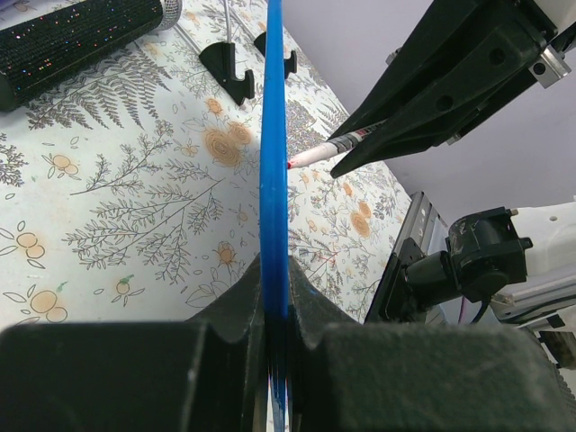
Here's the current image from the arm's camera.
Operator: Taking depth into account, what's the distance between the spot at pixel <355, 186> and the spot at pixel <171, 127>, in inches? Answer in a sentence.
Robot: Going straight from the spot at pixel <355, 186> to the spot at pixel <171, 127> covers 11.7 in.
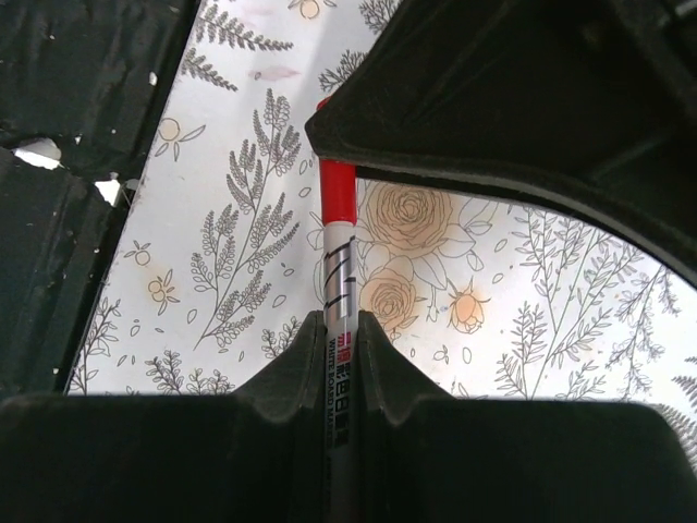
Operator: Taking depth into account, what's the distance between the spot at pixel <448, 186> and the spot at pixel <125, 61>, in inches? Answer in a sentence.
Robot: Going straight from the spot at pixel <448, 186> to the spot at pixel <125, 61> covers 5.2 in.
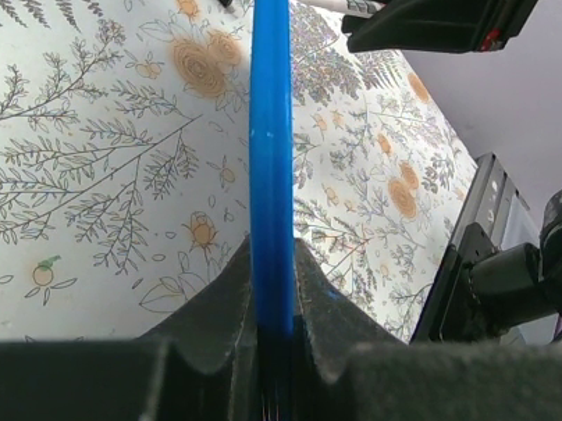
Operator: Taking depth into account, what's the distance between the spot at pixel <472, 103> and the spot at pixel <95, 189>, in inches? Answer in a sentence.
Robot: Going straight from the spot at pixel <472, 103> to the spot at pixel <95, 189> covers 22.4 in.
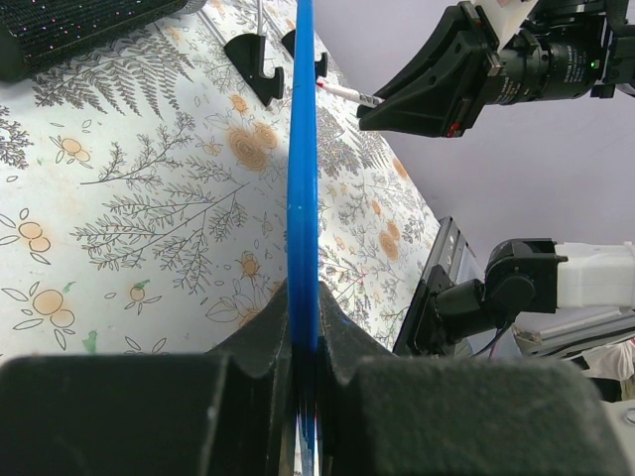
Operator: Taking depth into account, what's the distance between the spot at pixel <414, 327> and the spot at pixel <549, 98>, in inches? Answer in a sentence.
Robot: Going straight from the spot at pixel <414, 327> to the spot at pixel <549, 98> covers 10.2 in.
